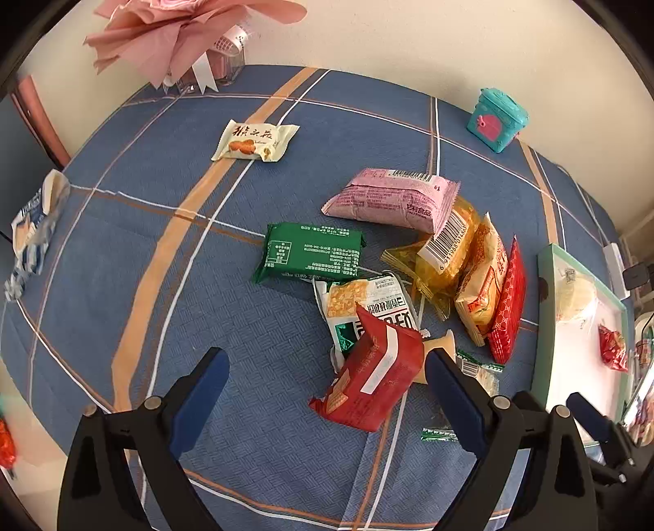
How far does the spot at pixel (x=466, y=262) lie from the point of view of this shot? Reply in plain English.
The distance from the camera to the spot at pixel (x=466, y=262) is 7.1 in.

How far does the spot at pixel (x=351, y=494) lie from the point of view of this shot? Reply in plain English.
The distance from the camera to the spot at pixel (x=351, y=494) is 5.5 in.

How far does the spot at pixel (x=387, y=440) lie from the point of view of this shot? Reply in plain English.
The distance from the camera to the spot at pixel (x=387, y=440) is 6.3 in.

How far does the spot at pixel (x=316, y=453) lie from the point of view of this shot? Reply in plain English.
The distance from the camera to the spot at pixel (x=316, y=453) is 6.0 in.

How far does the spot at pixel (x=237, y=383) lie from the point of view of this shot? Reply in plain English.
The distance from the camera to the spot at pixel (x=237, y=383) is 6.6 in.

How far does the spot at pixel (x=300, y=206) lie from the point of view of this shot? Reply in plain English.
The distance from the camera to the spot at pixel (x=300, y=206) is 8.8 in.

